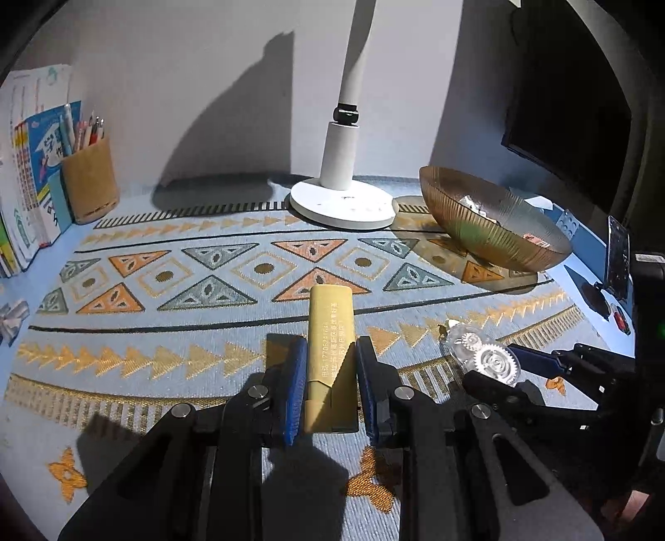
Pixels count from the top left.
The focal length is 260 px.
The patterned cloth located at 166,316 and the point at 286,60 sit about 15.1 inches from each other.
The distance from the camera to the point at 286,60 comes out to 11.0 inches.
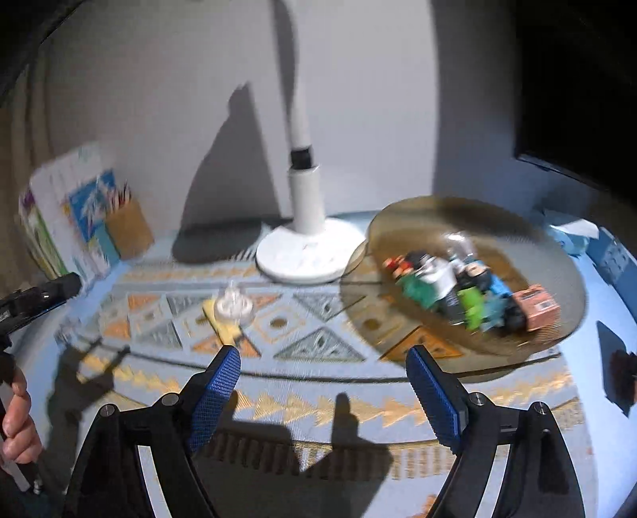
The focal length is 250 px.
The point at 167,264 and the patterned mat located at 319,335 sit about 12.7 inches from each other.
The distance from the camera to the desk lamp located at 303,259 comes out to 12.5 inches.
